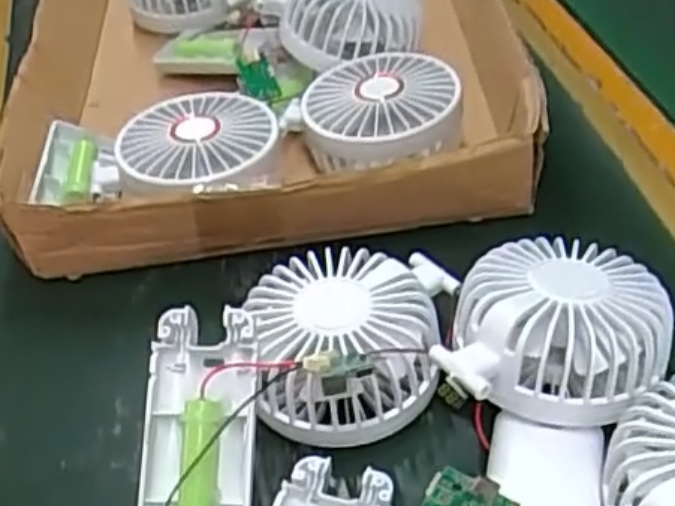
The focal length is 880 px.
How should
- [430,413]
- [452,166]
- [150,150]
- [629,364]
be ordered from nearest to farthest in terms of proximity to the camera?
[629,364], [430,413], [452,166], [150,150]

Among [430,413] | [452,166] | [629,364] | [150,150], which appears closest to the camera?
[629,364]

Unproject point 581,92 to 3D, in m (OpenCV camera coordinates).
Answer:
(0.150, -0.099, 0.544)

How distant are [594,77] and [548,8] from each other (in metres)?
0.103

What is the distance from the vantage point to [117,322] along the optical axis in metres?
0.445

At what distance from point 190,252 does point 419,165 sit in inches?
5.09

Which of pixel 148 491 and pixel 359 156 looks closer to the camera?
pixel 148 491

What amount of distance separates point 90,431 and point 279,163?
193mm

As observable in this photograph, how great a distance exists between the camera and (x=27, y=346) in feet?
1.421

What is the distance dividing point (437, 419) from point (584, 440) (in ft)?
0.214

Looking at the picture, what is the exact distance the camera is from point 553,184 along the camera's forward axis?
49.2 cm

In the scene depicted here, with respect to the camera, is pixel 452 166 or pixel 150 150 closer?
pixel 452 166

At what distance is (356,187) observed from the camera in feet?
1.417

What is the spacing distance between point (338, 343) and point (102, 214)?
15.0 centimetres

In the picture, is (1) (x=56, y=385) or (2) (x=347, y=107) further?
(2) (x=347, y=107)

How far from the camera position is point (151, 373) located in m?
0.358

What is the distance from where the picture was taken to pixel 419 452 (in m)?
0.375

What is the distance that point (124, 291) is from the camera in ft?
1.526

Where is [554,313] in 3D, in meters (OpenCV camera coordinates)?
(0.086, 0.024, 0.347)

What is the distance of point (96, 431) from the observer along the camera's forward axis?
395mm

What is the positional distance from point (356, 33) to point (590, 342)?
0.869 feet

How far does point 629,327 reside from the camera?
0.345 m

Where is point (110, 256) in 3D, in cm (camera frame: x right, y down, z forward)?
(-11.9, 0.2, 46.0)
